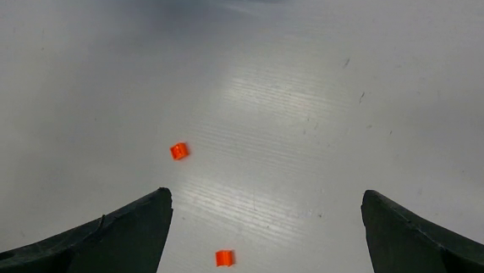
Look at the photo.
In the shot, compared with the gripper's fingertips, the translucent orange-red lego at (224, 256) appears lower.
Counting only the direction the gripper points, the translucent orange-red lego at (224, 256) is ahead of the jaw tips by 6.7 centimeters.
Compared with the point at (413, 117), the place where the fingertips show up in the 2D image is lower.
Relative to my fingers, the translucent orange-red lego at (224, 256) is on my left.
